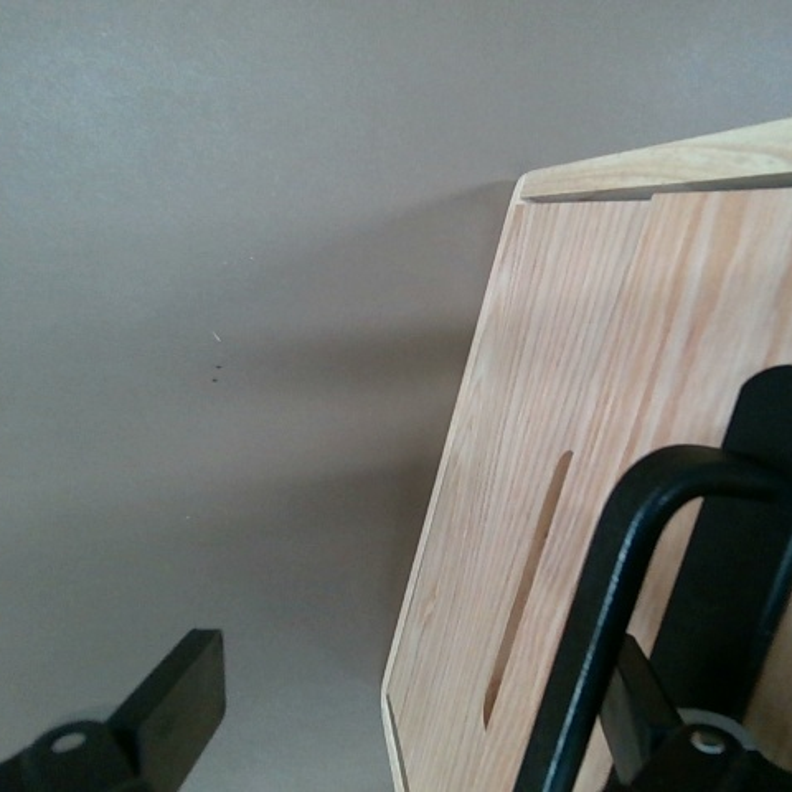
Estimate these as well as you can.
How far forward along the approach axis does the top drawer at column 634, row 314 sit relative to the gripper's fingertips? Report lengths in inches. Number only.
2.0
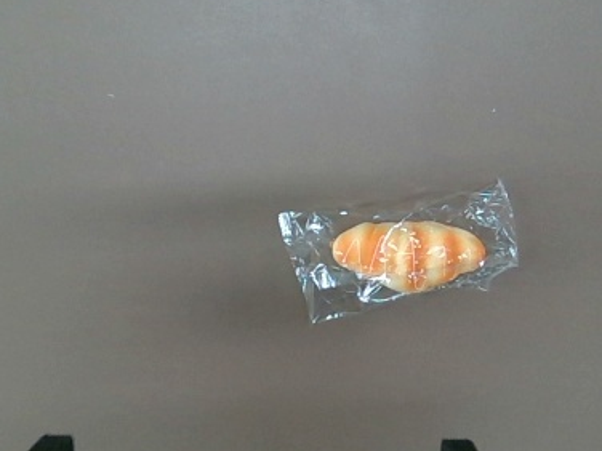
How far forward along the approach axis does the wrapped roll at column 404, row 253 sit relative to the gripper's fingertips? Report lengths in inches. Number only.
14.4
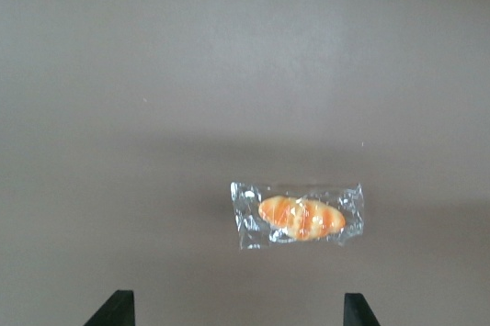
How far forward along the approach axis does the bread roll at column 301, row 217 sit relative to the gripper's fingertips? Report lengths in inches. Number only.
14.1
